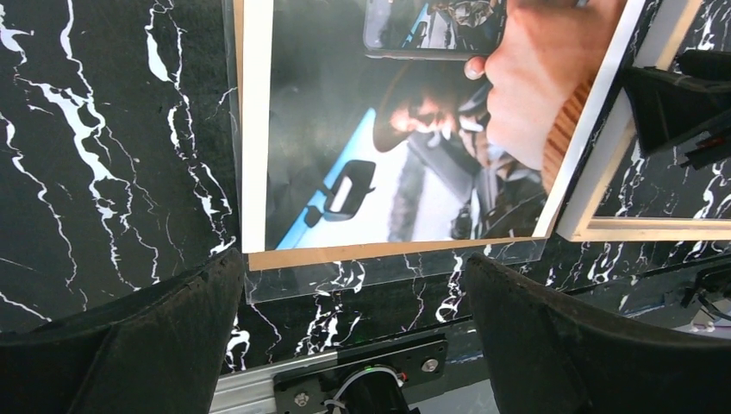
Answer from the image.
Prompt: ok so point [59, 83] and point [680, 278], which one is further away from the camera in this shot
Use a full sentence.
Response: Of the two, point [59, 83] and point [680, 278], the farther is point [680, 278].

Prompt: distance camera point [120, 142]
A rough figure will do. Use a full sentence.
Response: Relative to the camera, point [120, 142] sits at a depth of 23 cm.

Prompt: What depth would a depth sensor at the camera report for point [426, 358]? A rough figure will do. Use a full sentence.
Response: In this image, the depth of point [426, 358] is roughly 44 cm.

Prompt: is the camera less than 12 cm away from point [359, 105]
Reply YES or NO.
Response: NO

Prompt: How far does point [213, 104] lie from the point of view of this shot? A rough figure will do. Use a full sentence.
Response: Point [213, 104] appears at a camera distance of 24 cm.

